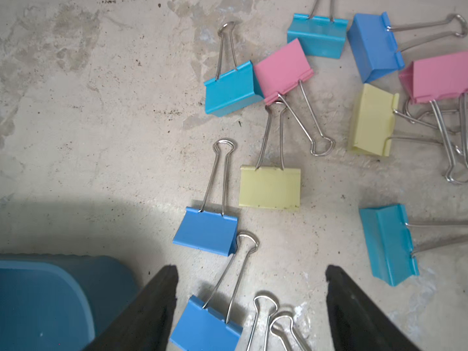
In the wrist camera view, aligning the jaws with the blue clip near (x=206, y=329) takes a move of 4 centimeters left and 11 centimeters down.
The fingertips would draw level with the blue clip near (x=206, y=329) after a forward move of 4 centimeters.
With respect to the fingers, the binder clips near (x=269, y=186) are located on the right.
